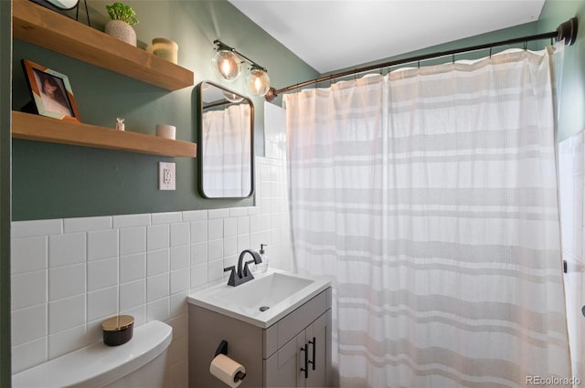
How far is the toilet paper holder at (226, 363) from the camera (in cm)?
122.9
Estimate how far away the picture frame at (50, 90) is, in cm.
91.5
